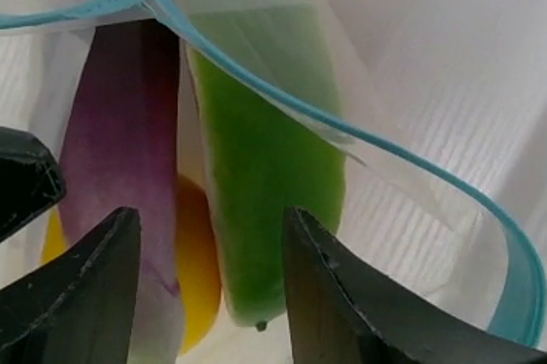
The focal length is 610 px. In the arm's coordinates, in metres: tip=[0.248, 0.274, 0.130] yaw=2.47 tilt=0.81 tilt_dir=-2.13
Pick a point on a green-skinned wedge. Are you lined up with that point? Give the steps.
Green-skinned wedge: at (255, 148)
Spot straight below the gripper: (224, 194)
Offset right in the image ≈ 0.009 m
Offset up in the image ≈ 0.014 m
Image right, in the arm's axes = (cos(yaw), sin(yaw)) = (cos(2.47), sin(2.47)) = (-0.783, 0.622)
Image up, in the arm's axes = (-sin(yaw), cos(yaw)) = (-0.622, -0.783)
Move = offset right × image right + offset up × image up = 0.009 × (-0.783, 0.622) + 0.014 × (-0.622, -0.783) = (-0.016, -0.005) m
New position = tip + move = (0.248, 0.274) + (-0.016, -0.005) = (0.232, 0.269) m
Distance to move = √((-0.016)² + (-0.005)²) = 0.017 m
Lined up (within 0.02 m)? 0.017 < 0.02, so yes
